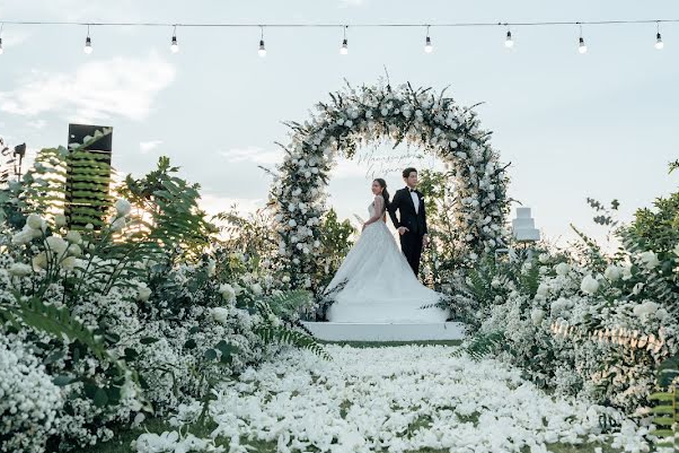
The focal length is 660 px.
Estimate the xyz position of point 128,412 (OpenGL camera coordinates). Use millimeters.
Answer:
(-951, -841, -3157)

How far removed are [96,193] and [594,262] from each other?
3052mm

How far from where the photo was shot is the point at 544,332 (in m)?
4.64

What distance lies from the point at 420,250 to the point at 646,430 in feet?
27.2

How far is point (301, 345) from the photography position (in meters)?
4.99

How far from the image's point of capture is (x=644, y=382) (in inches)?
123

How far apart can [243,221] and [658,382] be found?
5.51 metres

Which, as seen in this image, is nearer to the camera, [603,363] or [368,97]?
[603,363]

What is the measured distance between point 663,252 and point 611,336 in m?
0.51

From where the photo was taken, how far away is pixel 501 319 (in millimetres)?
6114

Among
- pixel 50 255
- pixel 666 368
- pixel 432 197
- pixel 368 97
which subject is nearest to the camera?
pixel 666 368

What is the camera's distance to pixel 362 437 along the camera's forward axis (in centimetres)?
317

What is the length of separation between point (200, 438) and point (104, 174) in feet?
5.00

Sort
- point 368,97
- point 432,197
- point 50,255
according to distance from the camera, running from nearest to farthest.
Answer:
point 50,255
point 368,97
point 432,197

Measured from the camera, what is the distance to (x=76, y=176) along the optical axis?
367cm

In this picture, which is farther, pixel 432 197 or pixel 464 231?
pixel 432 197

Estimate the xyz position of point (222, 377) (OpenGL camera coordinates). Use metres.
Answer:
(-0.85, -1.11, -5.03)

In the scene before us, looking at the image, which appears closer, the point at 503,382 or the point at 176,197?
the point at 176,197

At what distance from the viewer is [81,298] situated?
3.21m

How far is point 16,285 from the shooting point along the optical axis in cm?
313

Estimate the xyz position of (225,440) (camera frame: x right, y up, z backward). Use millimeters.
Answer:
(-544, -1025, -3315)

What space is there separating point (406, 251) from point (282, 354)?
506 centimetres

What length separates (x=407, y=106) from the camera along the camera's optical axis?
10926 mm
